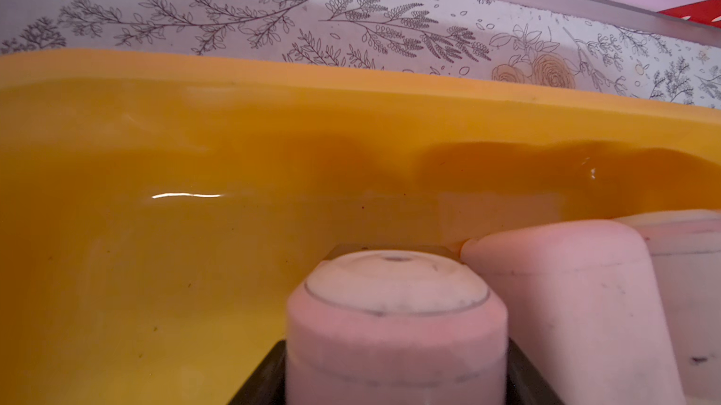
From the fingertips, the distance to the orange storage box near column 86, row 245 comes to 127 millimeters.
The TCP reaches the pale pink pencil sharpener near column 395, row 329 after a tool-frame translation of 1 millimeter right, 37 millimeters up and 20 millimeters back.
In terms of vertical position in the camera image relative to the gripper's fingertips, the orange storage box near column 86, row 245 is further up.
